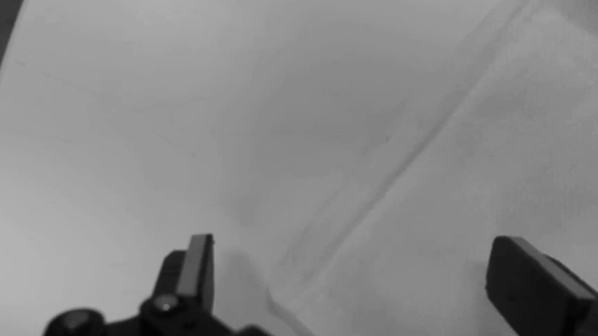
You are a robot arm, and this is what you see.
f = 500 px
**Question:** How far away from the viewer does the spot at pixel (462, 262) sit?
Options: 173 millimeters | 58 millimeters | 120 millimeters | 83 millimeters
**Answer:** 173 millimeters

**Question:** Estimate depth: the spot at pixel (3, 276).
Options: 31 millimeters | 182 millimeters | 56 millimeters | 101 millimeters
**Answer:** 182 millimeters

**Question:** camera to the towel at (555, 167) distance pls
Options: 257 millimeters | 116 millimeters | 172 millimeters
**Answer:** 172 millimeters

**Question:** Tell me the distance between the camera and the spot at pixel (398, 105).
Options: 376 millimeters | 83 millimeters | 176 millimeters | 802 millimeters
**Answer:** 176 millimeters

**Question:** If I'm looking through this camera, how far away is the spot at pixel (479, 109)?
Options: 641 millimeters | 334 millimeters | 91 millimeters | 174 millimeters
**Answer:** 174 millimeters

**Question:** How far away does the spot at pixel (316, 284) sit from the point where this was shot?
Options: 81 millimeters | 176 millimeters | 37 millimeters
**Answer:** 176 millimeters

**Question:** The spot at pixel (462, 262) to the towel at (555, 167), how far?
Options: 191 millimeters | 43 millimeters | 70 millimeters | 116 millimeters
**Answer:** 43 millimeters

